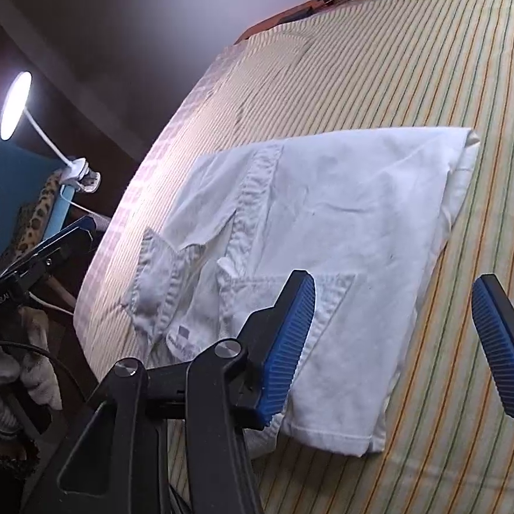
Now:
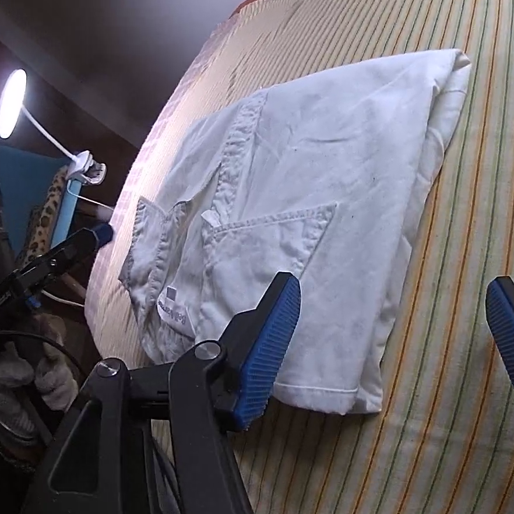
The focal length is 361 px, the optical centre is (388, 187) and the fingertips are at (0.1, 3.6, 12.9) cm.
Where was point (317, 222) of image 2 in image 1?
[336, 289]
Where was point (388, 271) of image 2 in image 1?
[403, 341]
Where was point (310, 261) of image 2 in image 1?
[330, 323]
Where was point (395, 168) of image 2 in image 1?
[411, 249]
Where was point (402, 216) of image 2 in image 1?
[416, 293]
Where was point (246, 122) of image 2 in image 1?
[262, 173]
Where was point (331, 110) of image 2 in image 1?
[349, 178]
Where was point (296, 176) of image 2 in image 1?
[314, 240]
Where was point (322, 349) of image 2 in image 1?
[341, 401]
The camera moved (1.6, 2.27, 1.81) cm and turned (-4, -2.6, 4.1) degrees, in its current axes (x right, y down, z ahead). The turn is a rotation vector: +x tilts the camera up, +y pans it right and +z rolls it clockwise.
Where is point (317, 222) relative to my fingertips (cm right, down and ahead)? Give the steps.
In image 1: (336, 289)
Lens distortion: small
Without the rotation = (336, 289) rotated by (4, 2.6, -4.1) degrees = (360, 265)
Disparity in x = 360 − 317 = 43 px
Pixels from centre = 360 − 388 = -28 px
Depth = (focal length × move right − pixels from centre × move ahead) / disparity = (361 × 1.6 − (-28) × 1.81) / 43 = (577.6 − (-50.68)) / 43 = 628.28 / 43 = 14.6 cm
Right of the camera = (x − centre x) × depth / focal length = (317 − 388) × 14.6 / 361 = -2.9 cm
Down from the camera = (y − centre y) × depth / focal length = (222 − 187) × 14.6 / 361 = 1.4 cm
From the fingertips = (right, down, depth) − fingertips = (-2.9, 1.4, 14.6) − (0.1, 3.6, 12.9) = (-3.0, -2.2, 1.7) cm
Between the fingers? no
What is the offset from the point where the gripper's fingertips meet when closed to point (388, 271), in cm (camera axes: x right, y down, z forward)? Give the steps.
In image 1: (403, 341)
Lens distortion: small
Without the rotation = (403, 341) rotated by (4, 2.6, -4.1) degrees = (429, 311)
Disparity in x = 429 − 388 = 41 px
Pixels from centre = 429 − 388 = 41 px
Depth = (focal length × move right − pixels from centre × move ahead) / disparity = (361 × 1.6 − 41 × 1.81) / 41 = (577.6 − 74.21) / 41 = 503.39 / 41 = 12.3 cm
Right of the camera = (x − centre x) × depth / focal length = (388 − 388) × 12.3 / 361 = 0.0 cm
Down from the camera = (y − centre y) × depth / focal length = (271 − 187) × 12.3 / 361 = 2.9 cm
From the fingertips = (right, down, depth) − fingertips = (0.0, 2.9, 12.3) − (0.1, 3.6, 12.9) = (-0.1, -0.7, -0.6) cm
Between the fingers? yes
